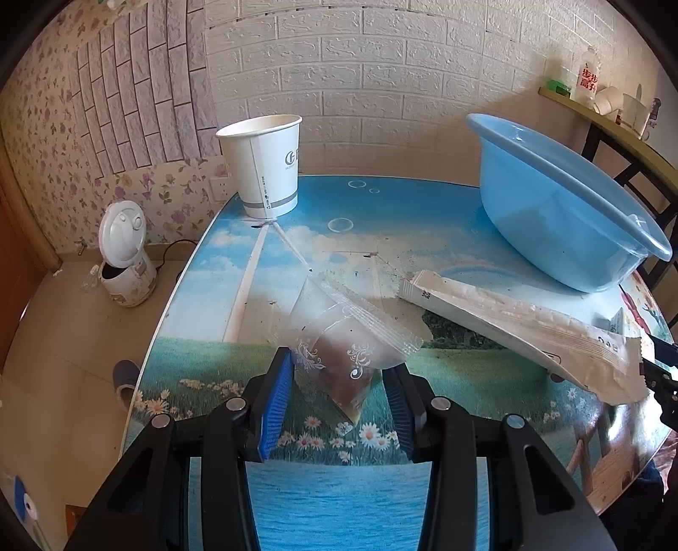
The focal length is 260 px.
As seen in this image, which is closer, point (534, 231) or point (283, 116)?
point (534, 231)

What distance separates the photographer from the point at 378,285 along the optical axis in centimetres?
16.8

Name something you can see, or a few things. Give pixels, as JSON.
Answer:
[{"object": "clear snack bag", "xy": [339, 343]}]

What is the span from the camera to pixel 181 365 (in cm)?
12.7

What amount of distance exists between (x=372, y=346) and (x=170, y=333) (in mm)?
128

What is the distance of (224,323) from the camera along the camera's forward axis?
0.148 metres

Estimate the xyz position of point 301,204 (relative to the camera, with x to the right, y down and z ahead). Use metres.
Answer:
(-0.035, -0.078, 0.236)

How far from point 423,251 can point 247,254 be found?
5.29 inches

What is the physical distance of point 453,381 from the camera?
12.2 cm

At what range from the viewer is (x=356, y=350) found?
4.14 inches

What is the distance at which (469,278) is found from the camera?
172mm

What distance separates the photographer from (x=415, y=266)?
0.589 feet

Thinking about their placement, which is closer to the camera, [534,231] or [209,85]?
[534,231]

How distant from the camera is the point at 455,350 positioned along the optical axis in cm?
13.4

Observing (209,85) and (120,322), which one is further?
(120,322)

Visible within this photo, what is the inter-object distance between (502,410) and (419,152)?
0.671m

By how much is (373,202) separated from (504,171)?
0.125 metres

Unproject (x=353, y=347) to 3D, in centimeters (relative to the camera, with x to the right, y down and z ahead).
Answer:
(0.6, 2.5, 10.6)
